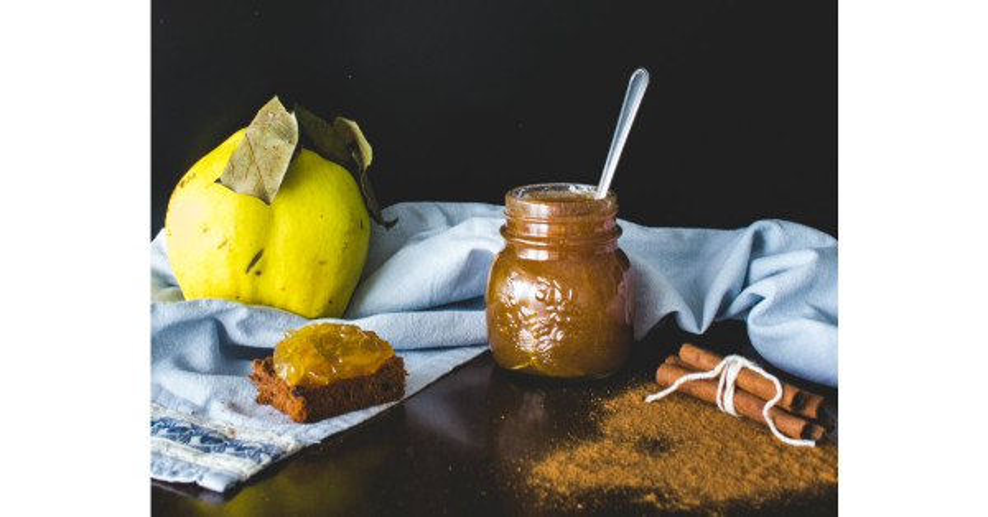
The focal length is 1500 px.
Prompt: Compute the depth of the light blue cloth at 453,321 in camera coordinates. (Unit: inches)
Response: The camera is 31.9 inches from the light blue cloth at 453,321.

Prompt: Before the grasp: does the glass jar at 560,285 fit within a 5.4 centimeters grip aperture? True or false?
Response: False

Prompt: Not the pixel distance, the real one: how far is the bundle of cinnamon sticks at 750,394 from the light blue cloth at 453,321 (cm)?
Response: Around 17.5 centimeters.

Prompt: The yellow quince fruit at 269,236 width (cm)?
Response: Probably around 10.8 centimeters.

